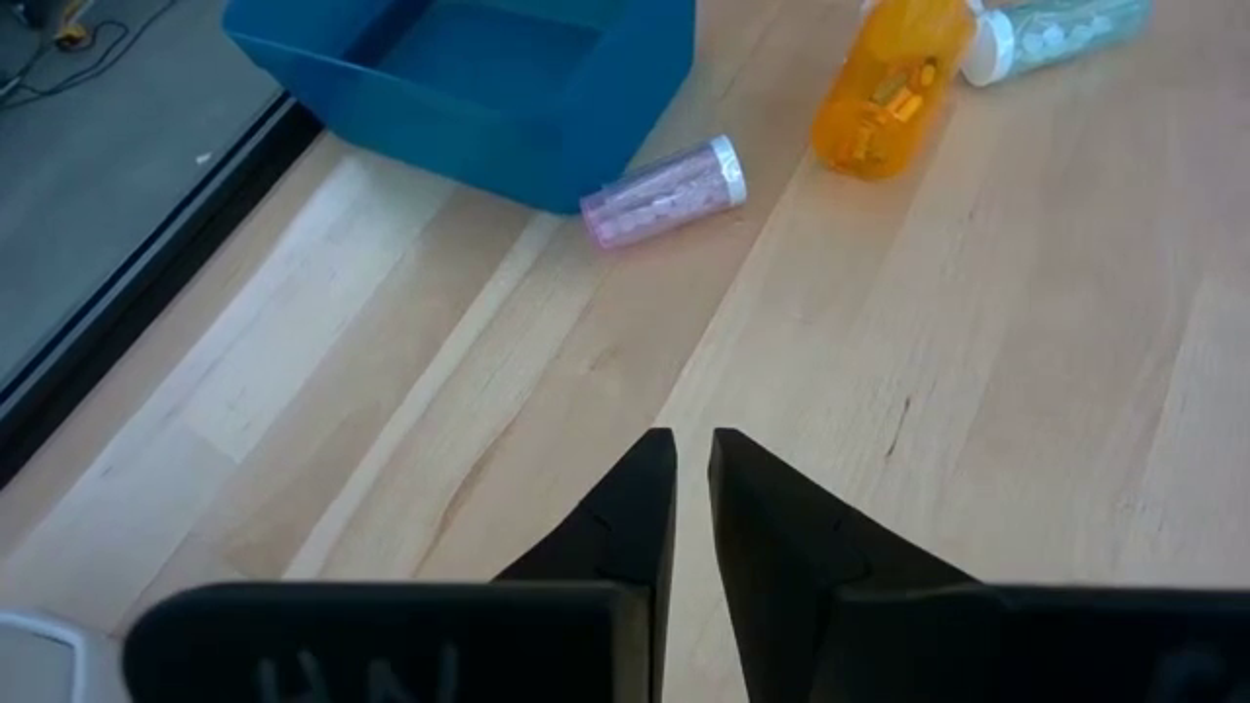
Question: Give me the width of the purple vial, please. I need it in centimetres. Tell me briefly.
Answer: My estimate is 2.5 centimetres.

Question: Looking at this picture, how long is the purple vial, in centimetres? Tell me briefly.
Answer: 6.2 centimetres, roughly.

